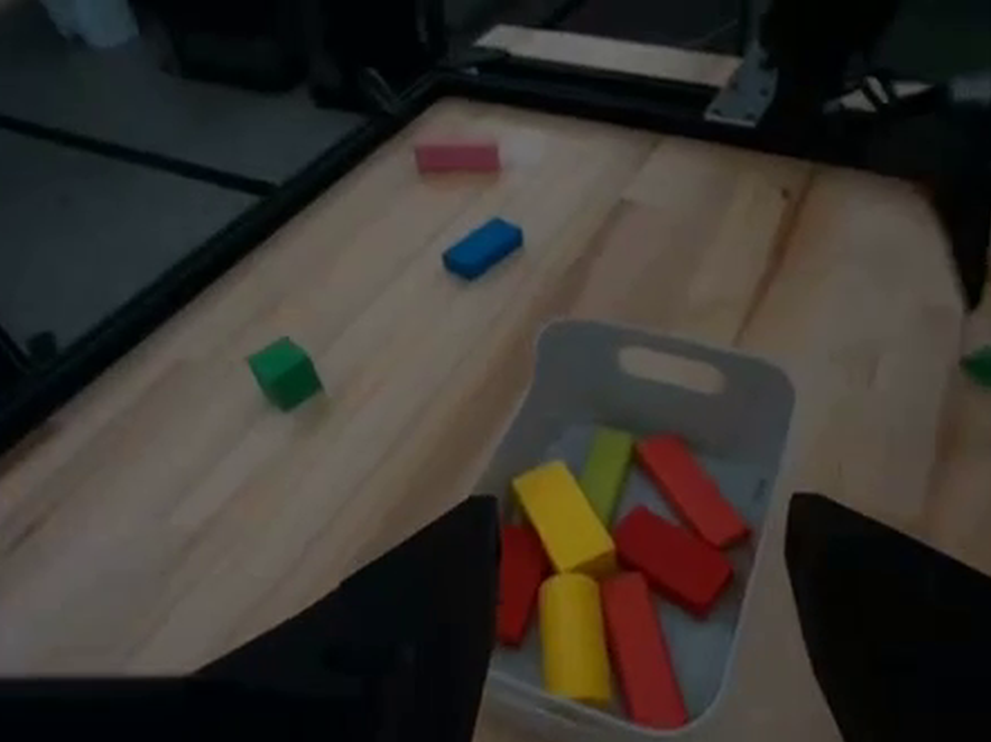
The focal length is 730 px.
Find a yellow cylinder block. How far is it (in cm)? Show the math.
Position in the image: (572, 635)
Endpoints: (543, 642), (603, 638)
Apparent size = √((603 - 543)² + (642 - 638)²) = 60 px
True size ≈ 2.7 cm
Distance from the camera = focal length · true size / apparent size = 730 · 2.7 / 60 = 32.9 cm
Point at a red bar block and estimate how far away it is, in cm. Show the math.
Position in the image: (628, 608)
Endpoints: (612, 662), (666, 645)
Apparent size = √((666 - 612)² + (662 - 645)²) = 57 px
True size ≈ 2.6 cm
Distance from the camera = focal length · true size / apparent size = 730 · 2.6 / 57 = 33.3 cm
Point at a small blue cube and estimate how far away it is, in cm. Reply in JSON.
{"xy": [494, 240], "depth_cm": 55.8}
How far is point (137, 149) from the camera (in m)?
2.440
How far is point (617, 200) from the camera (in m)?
0.614
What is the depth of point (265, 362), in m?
0.455
